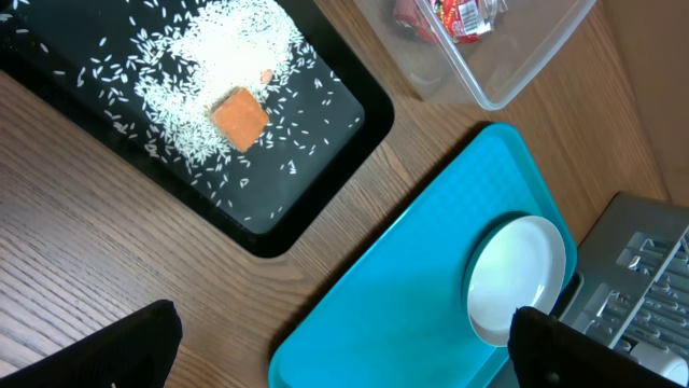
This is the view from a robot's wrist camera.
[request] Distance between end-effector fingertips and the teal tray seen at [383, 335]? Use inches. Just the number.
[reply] 13.9
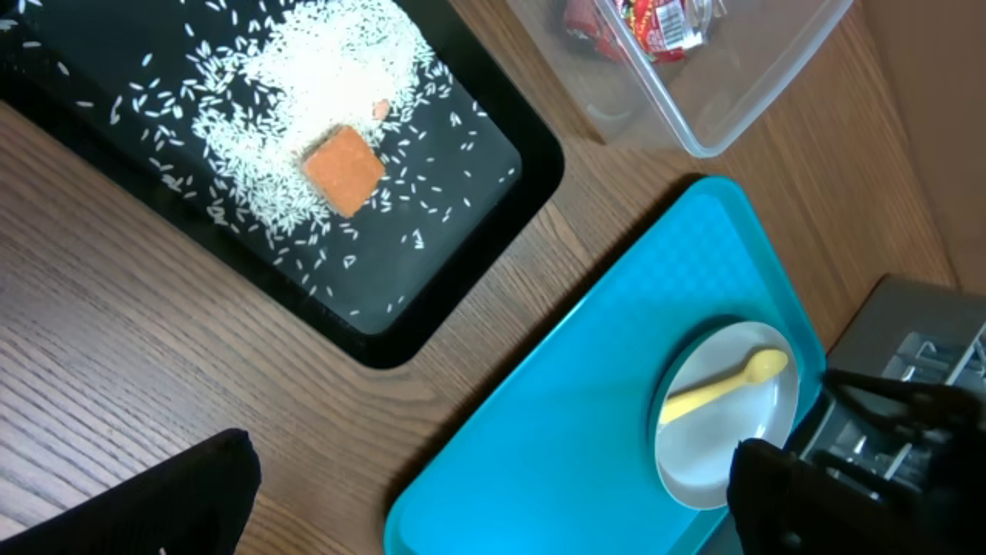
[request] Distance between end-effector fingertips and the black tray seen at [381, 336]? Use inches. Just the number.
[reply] 9.9
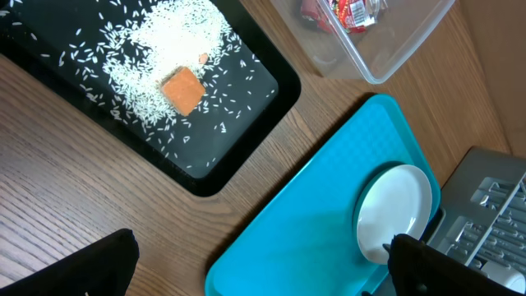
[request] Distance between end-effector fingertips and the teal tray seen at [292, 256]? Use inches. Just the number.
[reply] 13.9
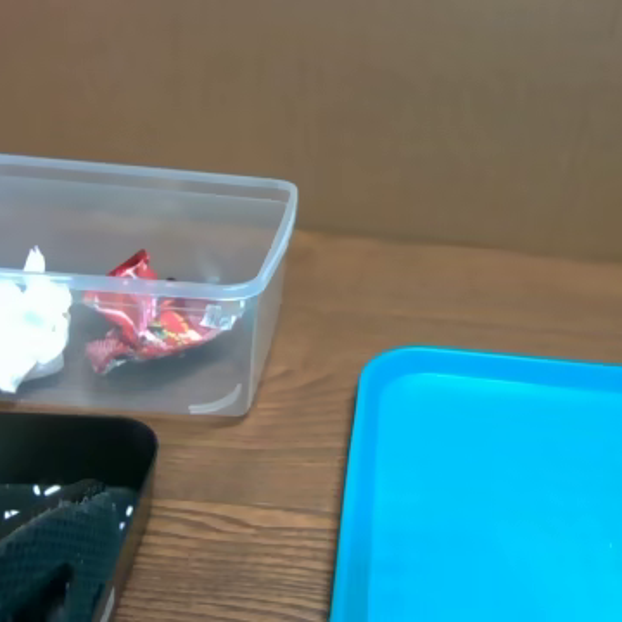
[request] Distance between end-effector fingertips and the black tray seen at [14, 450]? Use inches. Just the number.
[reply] 10.5
